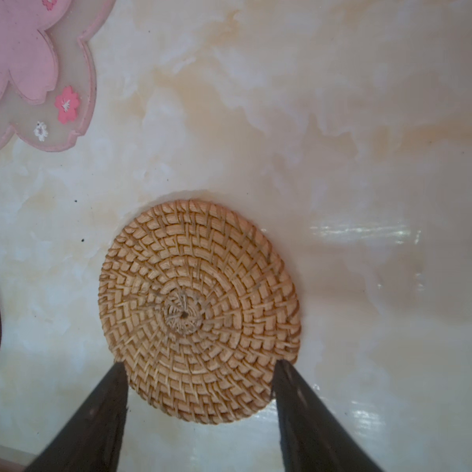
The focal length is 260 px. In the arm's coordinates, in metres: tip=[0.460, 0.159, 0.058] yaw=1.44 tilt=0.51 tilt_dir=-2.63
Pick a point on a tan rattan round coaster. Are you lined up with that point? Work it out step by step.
Tan rattan round coaster: at (200, 303)
Going straight down, the gripper lands at: (220, 331)
Offset right in the picture ≈ -0.011 m
Offset up in the picture ≈ 0.012 m
Picture right, in the arm's axes = (cos(yaw), sin(yaw)) = (cos(1.44), sin(1.44)) = (0.130, 0.991)
Picture up, in the arm's axes = (-sin(yaw), cos(yaw)) = (-0.991, 0.130)
Move = offset right × picture right + offset up × picture up = -0.011 × (0.130, 0.991) + 0.012 × (-0.991, 0.130) = (-0.013, -0.009) m
Goal = tip + move = (0.460, 0.159) + (-0.013, -0.009) = (0.447, 0.150) m
Length of the move = √((-0.013)² + (-0.009)²) = 0.016 m
Lined up (within 0.02 m)? 0.016 < 0.02, so yes
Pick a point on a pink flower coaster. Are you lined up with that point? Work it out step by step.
Pink flower coaster: at (11, 48)
Going straight down, the gripper lands at: (220, 331)
Offset right in the picture ≈ -0.130 m
Offset up in the picture ≈ 0.146 m
Picture right, in the arm's axes = (cos(yaw), sin(yaw)) = (cos(1.44), sin(1.44)) = (0.130, 0.991)
Picture up, in the arm's axes = (-sin(yaw), cos(yaw)) = (-0.991, 0.130)
Move = offset right × picture right + offset up × picture up = -0.130 × (0.130, 0.991) + 0.146 × (-0.991, 0.130) = (-0.162, -0.110) m
Goal = tip + move = (0.460, 0.159) + (-0.162, -0.110) = (0.298, 0.049) m
Length of the move = √((-0.162)² + (-0.110)²) = 0.196 m
Lined up (within 0.02 m)? 0.196 ≥ 0.02, so no
